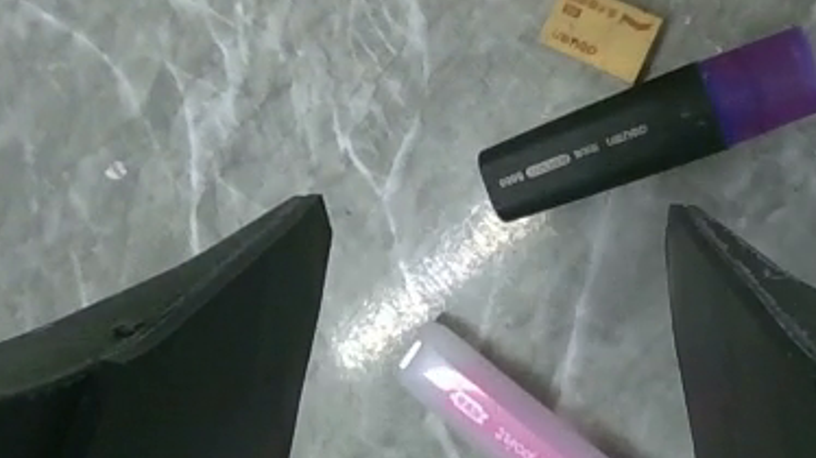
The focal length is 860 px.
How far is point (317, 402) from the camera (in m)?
0.285
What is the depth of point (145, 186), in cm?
29.9
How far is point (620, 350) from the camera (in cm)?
26.7
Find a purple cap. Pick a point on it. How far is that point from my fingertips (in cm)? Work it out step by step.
Where the fingertips would meet: at (495, 220), depth ≈ 14.9 cm
Purple cap: at (766, 86), depth ≈ 24.6 cm
Ahead = object depth − fingertip depth = 24.6 − 14.9 = 9.7 cm
Right of the fingertips ≈ 7.4 cm
Down from the fingertips ≈ -2.7 cm
Distance = √(ahead² + right² + down²) = √(9.7² + 7.4² + (-2.7)²) = 12.5 cm
